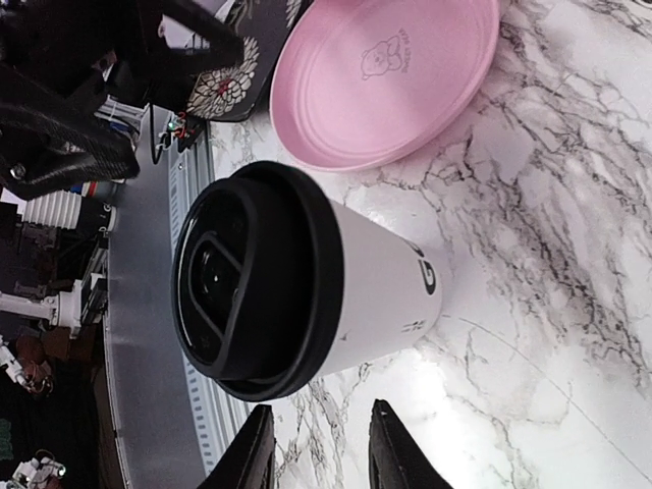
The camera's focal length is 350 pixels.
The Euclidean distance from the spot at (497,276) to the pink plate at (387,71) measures 161 mm.
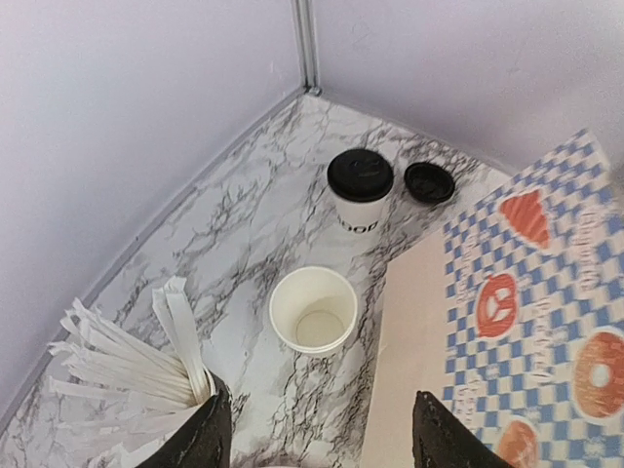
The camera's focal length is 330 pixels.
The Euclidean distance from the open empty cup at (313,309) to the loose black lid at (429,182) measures 300 mm.
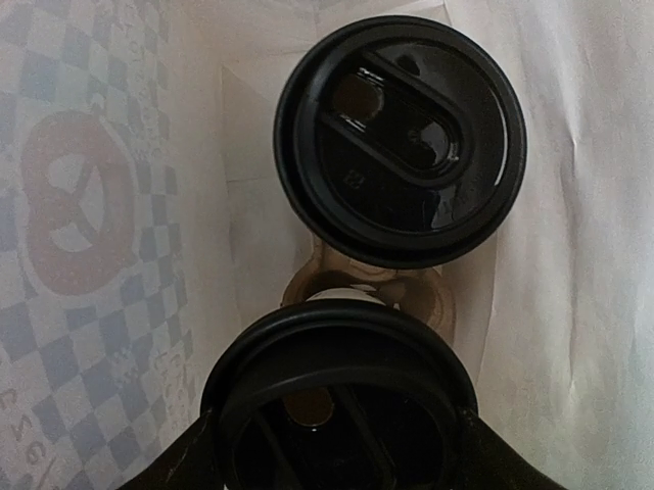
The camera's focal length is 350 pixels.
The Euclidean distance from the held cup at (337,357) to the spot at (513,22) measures 226 mm.
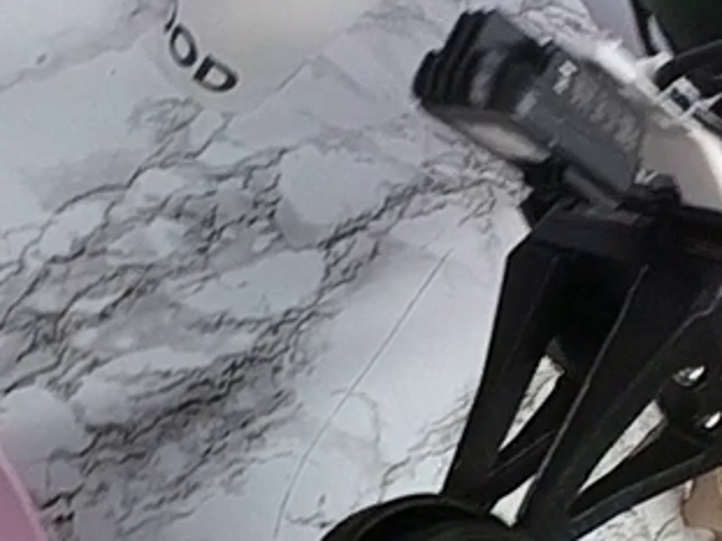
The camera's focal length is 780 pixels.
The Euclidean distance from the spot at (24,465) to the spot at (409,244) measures 218 mm.
